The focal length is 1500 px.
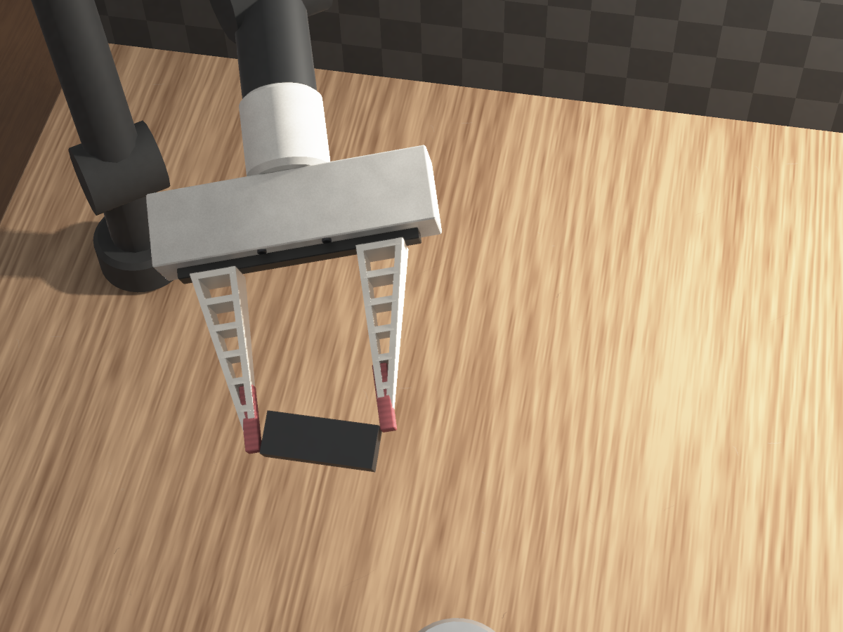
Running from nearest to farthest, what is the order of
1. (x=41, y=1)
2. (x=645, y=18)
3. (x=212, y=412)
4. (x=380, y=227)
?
(x=380, y=227) < (x=41, y=1) < (x=212, y=412) < (x=645, y=18)

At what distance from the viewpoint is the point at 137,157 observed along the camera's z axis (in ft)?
3.46

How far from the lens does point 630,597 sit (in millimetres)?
990

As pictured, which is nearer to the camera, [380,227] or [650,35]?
[380,227]

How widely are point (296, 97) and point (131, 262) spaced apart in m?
0.38

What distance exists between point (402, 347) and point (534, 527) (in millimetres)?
176

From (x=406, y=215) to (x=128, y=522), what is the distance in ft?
1.27

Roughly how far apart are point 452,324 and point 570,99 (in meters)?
0.25

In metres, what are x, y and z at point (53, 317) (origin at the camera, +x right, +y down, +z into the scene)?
(-0.279, 0.001, 1.134)

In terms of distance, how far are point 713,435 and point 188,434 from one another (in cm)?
37.4

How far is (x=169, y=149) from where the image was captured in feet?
4.04

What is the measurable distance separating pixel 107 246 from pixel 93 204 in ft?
0.23

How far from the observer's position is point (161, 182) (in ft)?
3.51

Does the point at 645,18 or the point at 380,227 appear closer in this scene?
the point at 380,227

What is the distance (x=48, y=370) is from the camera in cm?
110.6

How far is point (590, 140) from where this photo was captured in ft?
4.03

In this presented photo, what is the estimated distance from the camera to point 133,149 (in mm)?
1056

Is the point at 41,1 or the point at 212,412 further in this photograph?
the point at 212,412

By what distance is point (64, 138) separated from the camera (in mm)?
1241

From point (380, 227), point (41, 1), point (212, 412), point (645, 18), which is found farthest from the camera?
point (645, 18)

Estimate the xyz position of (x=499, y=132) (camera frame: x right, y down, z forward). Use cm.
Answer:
(6.4, -15.2, 123.6)

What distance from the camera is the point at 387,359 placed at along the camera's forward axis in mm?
749

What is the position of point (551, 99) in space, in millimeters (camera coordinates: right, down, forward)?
(109, -182, 1256)
